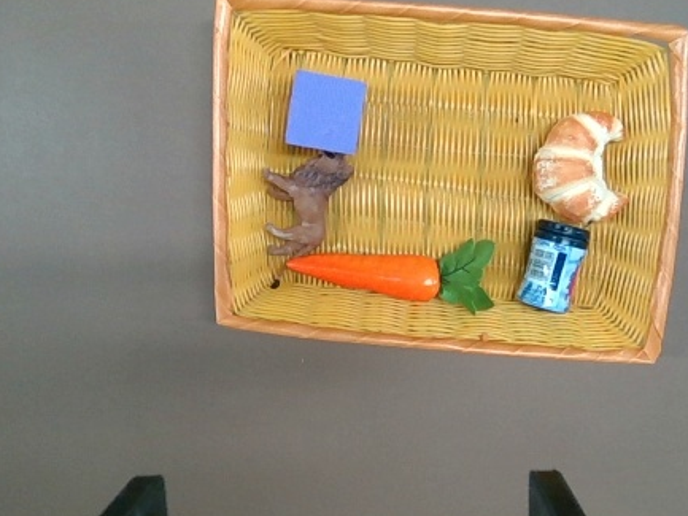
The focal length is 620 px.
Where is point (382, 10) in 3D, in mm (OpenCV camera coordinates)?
(31, -201, 496)

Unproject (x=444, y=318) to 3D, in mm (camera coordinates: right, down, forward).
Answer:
(92, 55, 556)

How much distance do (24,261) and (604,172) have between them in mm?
561

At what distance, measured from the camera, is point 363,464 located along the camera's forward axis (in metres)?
0.614

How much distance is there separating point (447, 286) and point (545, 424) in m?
0.177

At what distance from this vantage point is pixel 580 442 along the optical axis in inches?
23.28

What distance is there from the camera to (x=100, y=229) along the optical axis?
0.611 meters

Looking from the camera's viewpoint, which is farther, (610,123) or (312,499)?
(312,499)

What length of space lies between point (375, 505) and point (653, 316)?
0.326m

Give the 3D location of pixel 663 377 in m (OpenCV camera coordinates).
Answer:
(0.312, 0.117, 0.576)

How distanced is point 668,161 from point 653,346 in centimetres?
16.2

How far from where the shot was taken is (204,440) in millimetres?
626

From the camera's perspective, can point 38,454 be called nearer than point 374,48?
No

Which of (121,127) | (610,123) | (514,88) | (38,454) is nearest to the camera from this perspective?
(610,123)

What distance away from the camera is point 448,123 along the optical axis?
1.852 ft

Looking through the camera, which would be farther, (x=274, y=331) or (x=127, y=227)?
(x=127, y=227)

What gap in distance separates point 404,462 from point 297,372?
5.51 inches

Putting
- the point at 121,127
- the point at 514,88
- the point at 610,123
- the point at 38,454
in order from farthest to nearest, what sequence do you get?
the point at 38,454 → the point at 121,127 → the point at 514,88 → the point at 610,123

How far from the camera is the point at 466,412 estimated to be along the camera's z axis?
59.8 centimetres

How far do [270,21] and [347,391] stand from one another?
0.348 m

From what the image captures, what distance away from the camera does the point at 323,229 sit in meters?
0.567

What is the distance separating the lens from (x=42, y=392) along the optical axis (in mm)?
636

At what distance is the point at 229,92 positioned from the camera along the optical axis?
522 millimetres
